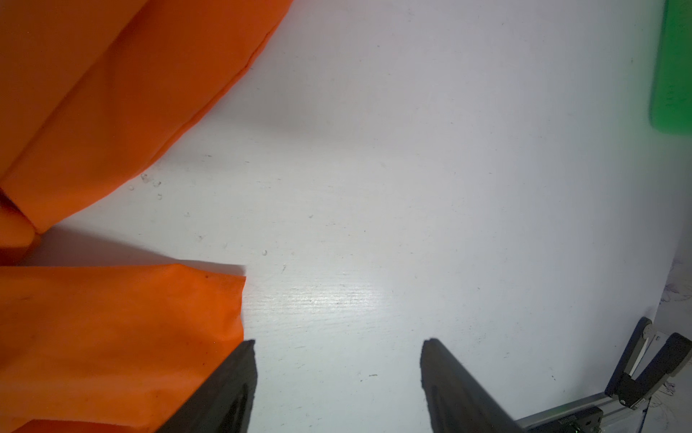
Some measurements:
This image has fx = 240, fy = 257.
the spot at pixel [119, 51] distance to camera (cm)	13.6
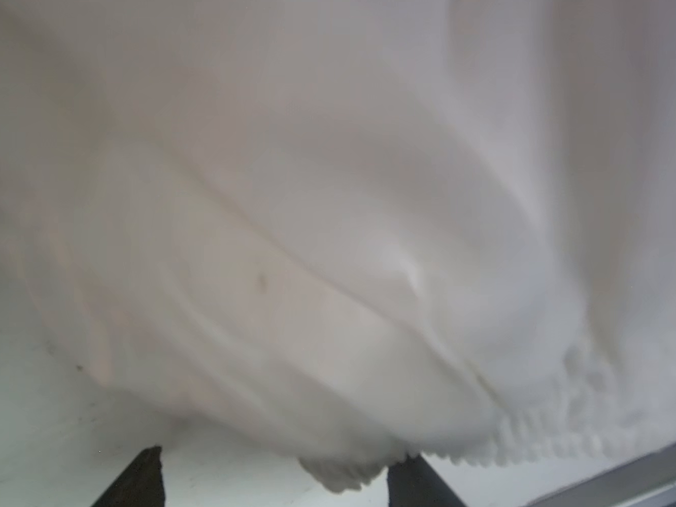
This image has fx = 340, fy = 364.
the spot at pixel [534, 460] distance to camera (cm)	12.3
